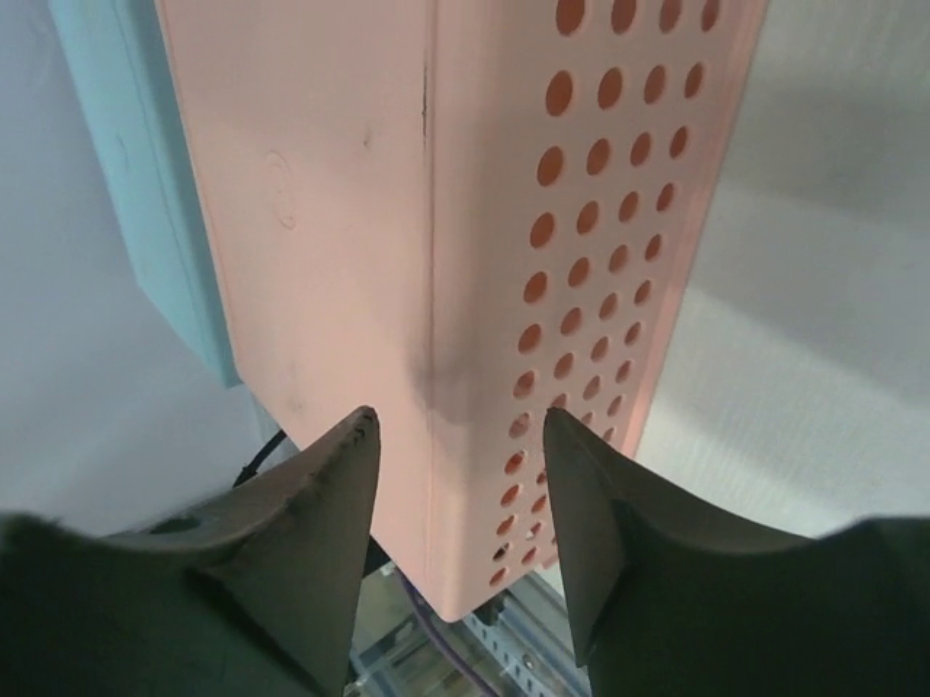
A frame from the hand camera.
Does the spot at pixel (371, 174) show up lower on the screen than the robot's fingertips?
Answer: No.
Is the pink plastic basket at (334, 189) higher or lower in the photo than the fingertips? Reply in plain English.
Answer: In the photo, the pink plastic basket at (334, 189) appears higher than the fingertips.
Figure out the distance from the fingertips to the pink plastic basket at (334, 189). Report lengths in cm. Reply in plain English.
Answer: Distance from the fingertips to the pink plastic basket at (334, 189): 7.1 cm.
